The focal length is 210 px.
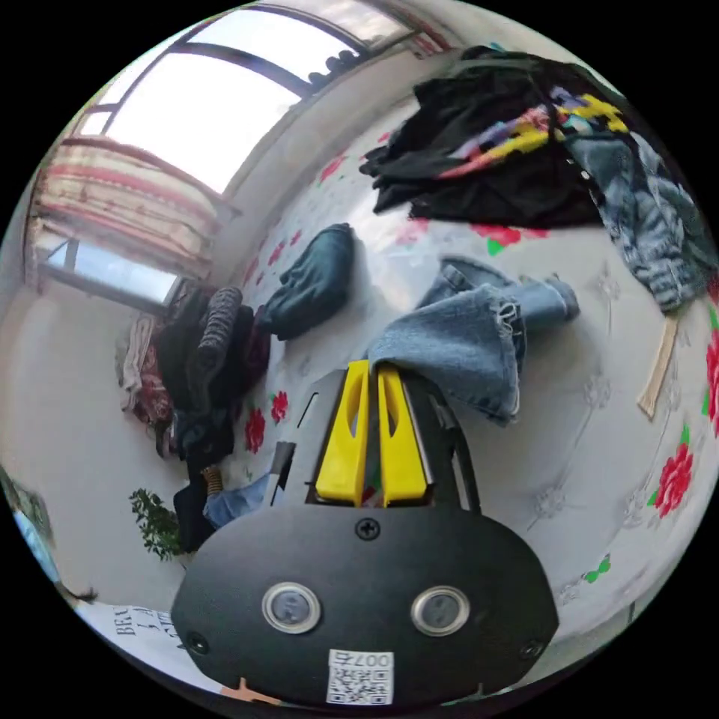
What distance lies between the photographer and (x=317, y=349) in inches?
18.16

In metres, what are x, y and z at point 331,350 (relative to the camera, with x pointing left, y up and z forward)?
(0.063, 0.033, 0.427)

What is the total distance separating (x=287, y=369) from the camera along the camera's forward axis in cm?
53.2

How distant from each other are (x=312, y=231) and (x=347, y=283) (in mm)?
421

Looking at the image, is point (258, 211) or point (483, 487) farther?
point (258, 211)

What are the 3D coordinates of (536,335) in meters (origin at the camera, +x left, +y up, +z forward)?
(-0.200, 0.036, 0.192)

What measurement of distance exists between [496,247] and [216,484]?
1.169 m

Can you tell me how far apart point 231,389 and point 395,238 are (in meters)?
0.636

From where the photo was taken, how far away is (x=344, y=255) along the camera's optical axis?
0.425 m

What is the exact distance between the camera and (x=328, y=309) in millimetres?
432

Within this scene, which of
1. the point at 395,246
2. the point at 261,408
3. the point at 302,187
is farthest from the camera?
the point at 302,187

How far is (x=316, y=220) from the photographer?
695mm

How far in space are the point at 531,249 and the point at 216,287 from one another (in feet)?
6.732

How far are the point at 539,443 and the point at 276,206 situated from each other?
1781mm

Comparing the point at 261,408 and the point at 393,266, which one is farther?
the point at 261,408

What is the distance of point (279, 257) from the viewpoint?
0.844 m

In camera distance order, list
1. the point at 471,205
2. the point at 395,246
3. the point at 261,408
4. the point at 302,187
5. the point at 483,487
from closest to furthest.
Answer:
the point at 483,487 → the point at 471,205 → the point at 395,246 → the point at 261,408 → the point at 302,187

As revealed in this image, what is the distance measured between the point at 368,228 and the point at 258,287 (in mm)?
711

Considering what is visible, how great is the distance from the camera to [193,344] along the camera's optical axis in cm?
46.1

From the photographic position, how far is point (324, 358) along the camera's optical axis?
17.15 inches

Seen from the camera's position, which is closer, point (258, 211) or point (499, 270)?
point (499, 270)

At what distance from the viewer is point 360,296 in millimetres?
408

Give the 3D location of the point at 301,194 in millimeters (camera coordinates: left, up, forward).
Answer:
(374, 1060, 1009)
